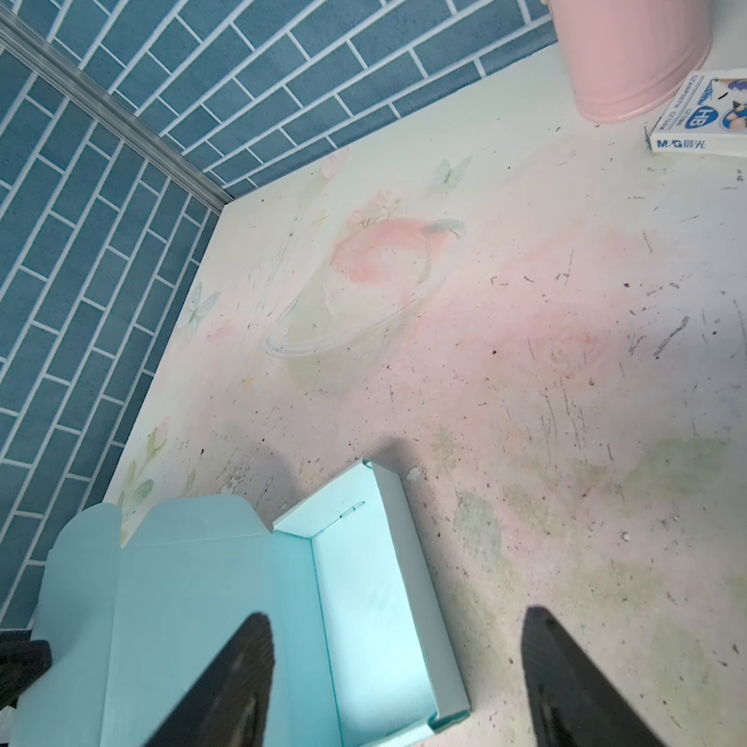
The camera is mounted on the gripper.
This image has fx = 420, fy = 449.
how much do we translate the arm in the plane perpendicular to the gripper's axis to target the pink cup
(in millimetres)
164 right, 154 up
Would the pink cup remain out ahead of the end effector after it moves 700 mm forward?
no
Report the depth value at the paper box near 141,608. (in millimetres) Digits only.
252
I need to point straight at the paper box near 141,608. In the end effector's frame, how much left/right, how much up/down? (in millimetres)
147 left, 135 down
